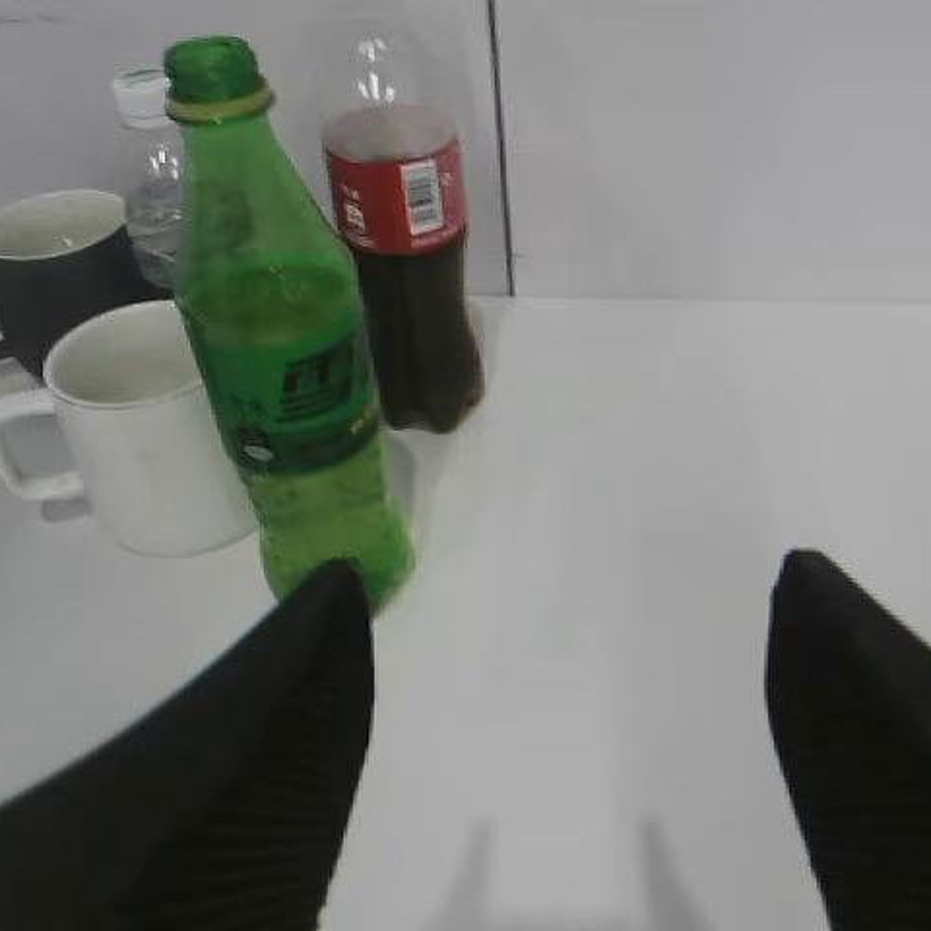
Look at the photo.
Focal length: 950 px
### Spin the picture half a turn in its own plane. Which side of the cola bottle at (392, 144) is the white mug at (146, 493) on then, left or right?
right

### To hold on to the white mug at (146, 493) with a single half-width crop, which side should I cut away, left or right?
right

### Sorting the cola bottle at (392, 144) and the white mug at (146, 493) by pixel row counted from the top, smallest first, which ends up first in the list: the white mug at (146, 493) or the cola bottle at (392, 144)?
the cola bottle

